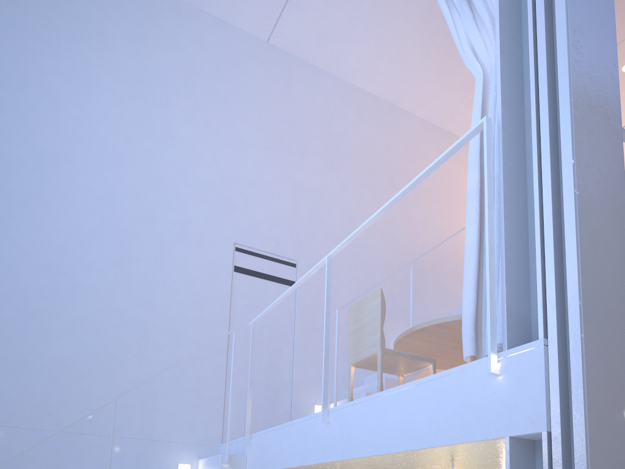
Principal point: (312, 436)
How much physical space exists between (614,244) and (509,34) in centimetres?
55

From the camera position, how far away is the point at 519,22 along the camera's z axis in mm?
1083

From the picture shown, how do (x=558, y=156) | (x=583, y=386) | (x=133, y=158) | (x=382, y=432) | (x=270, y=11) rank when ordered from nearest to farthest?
(x=583, y=386) → (x=558, y=156) → (x=382, y=432) → (x=133, y=158) → (x=270, y=11)

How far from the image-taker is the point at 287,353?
2718 mm

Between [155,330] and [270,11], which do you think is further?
[270,11]

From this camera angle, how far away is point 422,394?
3.78ft

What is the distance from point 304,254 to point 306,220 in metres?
0.21

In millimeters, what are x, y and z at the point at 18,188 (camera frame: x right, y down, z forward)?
(-1279, -1079, 2185)

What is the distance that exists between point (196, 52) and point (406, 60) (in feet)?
4.01

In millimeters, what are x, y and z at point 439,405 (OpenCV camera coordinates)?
(277, -68, 1098)

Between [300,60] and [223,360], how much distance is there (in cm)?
193

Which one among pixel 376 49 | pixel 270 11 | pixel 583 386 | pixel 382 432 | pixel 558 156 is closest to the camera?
pixel 583 386

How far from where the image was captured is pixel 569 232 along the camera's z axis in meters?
0.85

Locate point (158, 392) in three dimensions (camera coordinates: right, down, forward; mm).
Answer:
(-725, -205, 2363)

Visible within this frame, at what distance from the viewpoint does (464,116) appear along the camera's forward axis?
3373 mm

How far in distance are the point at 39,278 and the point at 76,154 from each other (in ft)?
2.07

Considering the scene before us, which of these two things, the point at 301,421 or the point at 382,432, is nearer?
the point at 382,432

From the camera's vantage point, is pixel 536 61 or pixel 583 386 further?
pixel 536 61

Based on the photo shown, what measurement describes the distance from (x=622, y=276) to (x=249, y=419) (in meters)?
1.48

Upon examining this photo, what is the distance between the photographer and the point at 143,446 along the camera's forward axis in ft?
7.56

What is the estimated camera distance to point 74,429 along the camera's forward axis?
2177 mm

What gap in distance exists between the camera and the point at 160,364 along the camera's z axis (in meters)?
2.38

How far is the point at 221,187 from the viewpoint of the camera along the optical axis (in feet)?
8.66
